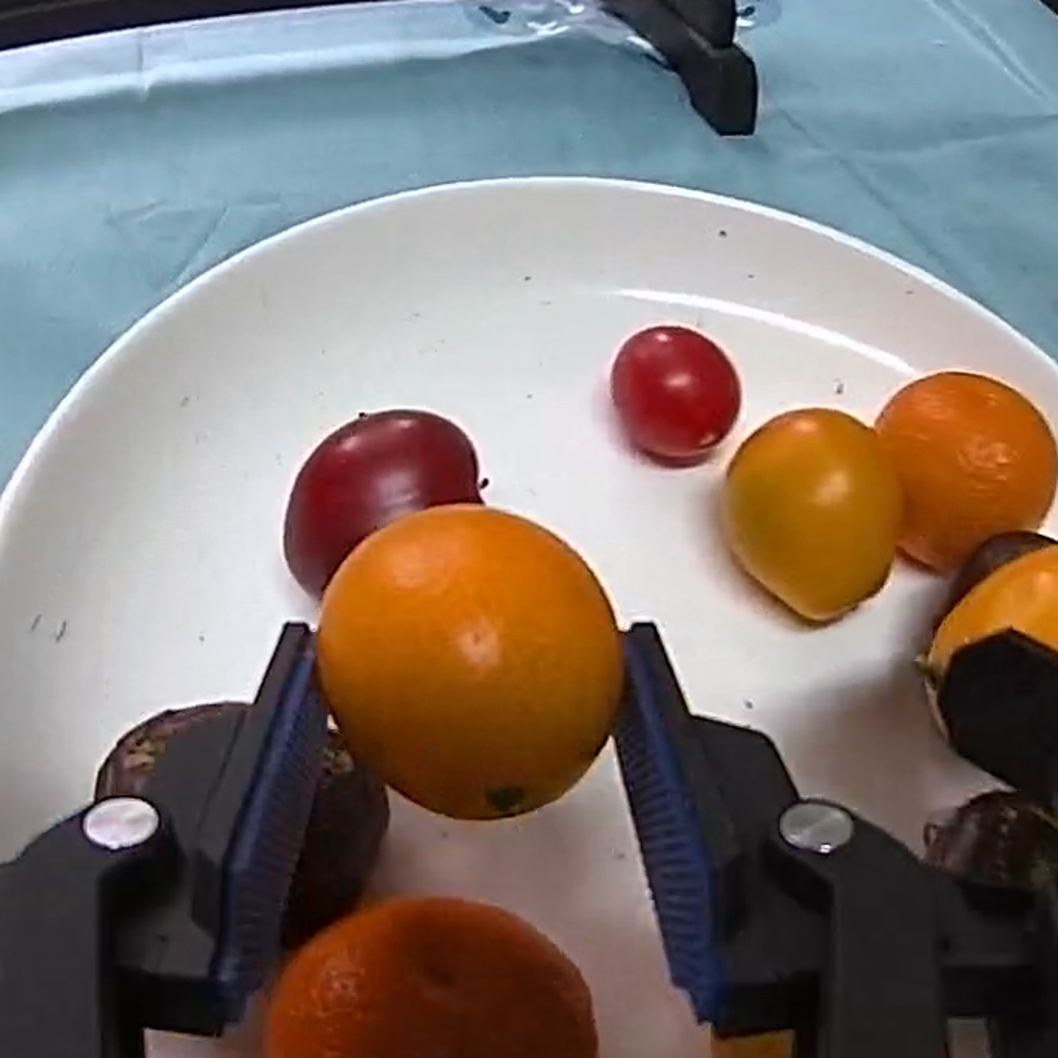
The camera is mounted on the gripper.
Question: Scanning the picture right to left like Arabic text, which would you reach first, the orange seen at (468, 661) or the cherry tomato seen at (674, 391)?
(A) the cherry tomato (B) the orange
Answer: (A)

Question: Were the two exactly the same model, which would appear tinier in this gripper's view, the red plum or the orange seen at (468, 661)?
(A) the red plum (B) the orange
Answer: (A)

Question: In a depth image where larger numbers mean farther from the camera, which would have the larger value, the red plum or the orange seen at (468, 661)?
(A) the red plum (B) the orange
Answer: (A)

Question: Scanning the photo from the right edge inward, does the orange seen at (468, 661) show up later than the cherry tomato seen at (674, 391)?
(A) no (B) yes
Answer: (B)

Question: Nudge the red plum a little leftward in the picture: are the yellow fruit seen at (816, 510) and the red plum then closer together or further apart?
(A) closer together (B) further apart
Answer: (B)

